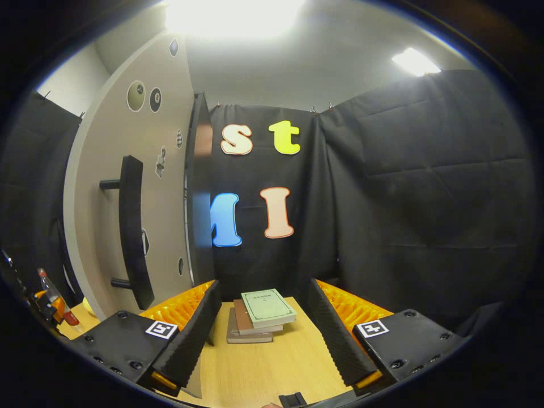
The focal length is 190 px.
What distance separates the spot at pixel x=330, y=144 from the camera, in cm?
roughly 97.7cm

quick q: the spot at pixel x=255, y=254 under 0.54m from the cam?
no

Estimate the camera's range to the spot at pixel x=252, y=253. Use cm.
roughly 89.3cm

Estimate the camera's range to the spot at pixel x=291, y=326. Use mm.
roughly 543mm

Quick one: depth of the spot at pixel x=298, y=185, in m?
roughly 1.005m

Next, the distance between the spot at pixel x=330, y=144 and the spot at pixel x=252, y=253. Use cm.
roughly 82.3cm

